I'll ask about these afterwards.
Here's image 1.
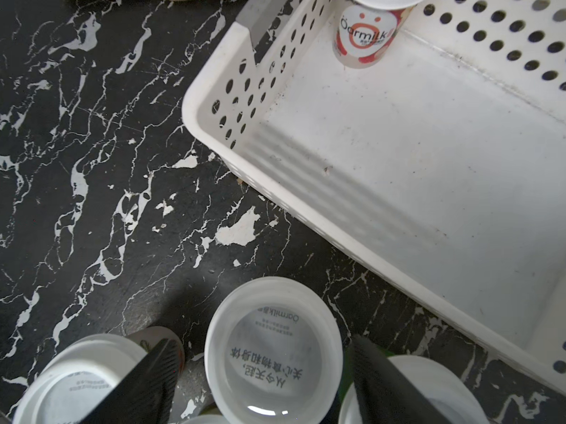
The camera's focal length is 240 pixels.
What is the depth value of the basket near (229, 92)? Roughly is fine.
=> 0.15 metres
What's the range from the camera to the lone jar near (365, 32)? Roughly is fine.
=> 0.19 metres
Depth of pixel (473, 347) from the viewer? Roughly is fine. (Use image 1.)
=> 0.20 metres
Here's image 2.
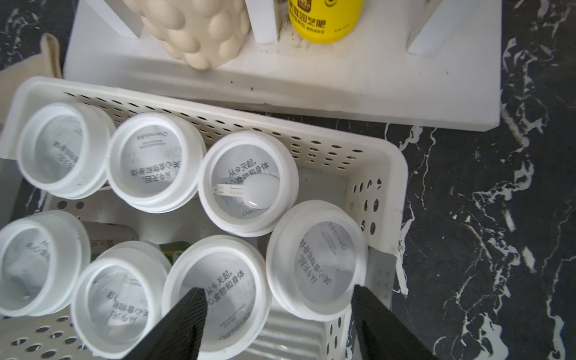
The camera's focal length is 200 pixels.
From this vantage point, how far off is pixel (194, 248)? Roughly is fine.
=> 0.14 metres
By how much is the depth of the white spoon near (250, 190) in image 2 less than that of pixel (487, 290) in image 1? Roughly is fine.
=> 0.06 metres
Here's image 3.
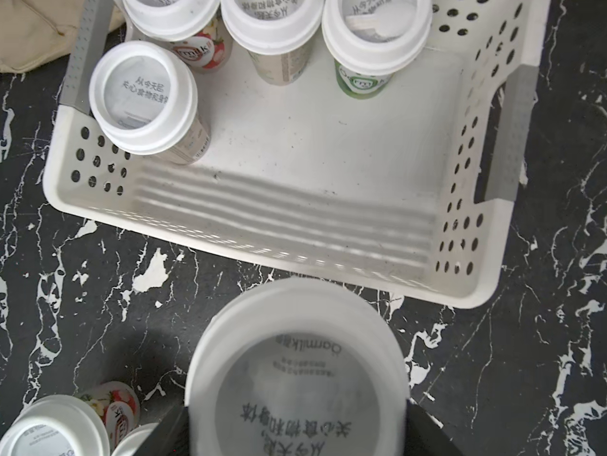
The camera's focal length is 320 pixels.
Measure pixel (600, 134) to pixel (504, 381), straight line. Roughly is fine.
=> 0.21 metres
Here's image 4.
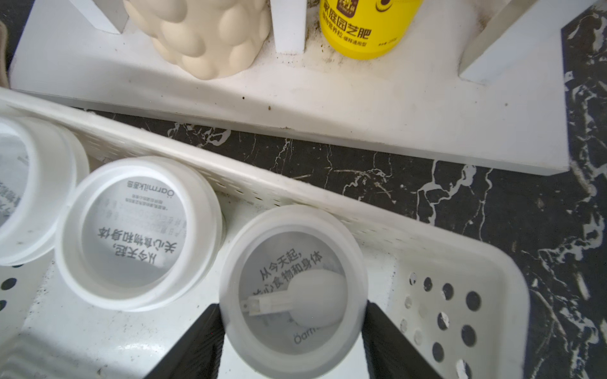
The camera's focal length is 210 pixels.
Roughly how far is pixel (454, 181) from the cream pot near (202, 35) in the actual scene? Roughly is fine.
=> 0.22 metres
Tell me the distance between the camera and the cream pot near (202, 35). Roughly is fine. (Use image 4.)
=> 0.14 metres
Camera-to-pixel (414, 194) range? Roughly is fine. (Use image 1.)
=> 0.21 metres
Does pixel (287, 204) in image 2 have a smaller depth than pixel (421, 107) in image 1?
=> yes
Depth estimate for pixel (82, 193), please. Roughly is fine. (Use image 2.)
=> 0.15 metres
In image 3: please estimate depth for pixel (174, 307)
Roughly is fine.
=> 0.29 metres
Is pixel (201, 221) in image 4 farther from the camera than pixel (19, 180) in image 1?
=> no
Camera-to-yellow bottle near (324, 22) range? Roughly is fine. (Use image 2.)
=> 0.18 metres
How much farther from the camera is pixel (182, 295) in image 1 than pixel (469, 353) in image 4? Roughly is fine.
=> 0.10 metres
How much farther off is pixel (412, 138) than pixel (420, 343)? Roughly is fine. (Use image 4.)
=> 0.05 metres
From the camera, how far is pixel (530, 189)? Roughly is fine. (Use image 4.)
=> 0.19 metres
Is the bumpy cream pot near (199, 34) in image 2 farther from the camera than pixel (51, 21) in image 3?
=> no
